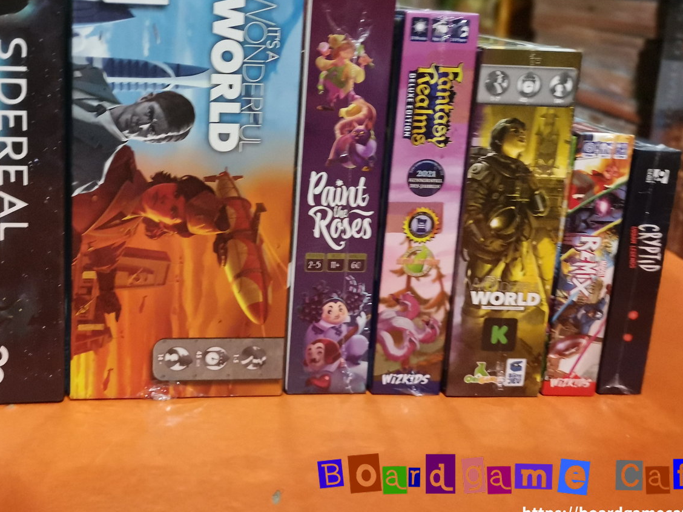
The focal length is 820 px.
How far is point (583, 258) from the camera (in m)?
0.548
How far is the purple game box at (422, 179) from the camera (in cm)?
59.2
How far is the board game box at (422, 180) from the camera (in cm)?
59.2
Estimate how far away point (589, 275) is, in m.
0.548
